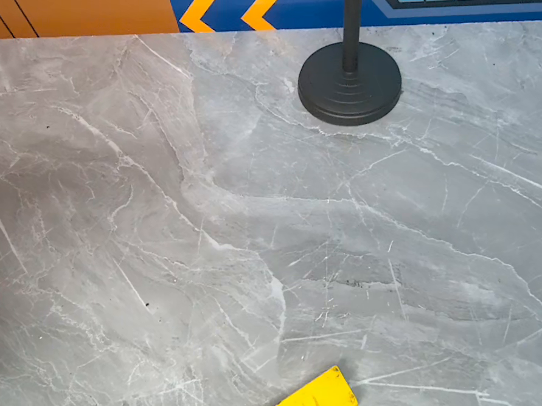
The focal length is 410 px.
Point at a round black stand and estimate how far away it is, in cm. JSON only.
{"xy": [348, 99], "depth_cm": 43.1}
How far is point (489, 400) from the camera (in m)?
0.294
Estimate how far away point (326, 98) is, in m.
0.437
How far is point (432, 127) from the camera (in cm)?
42.6
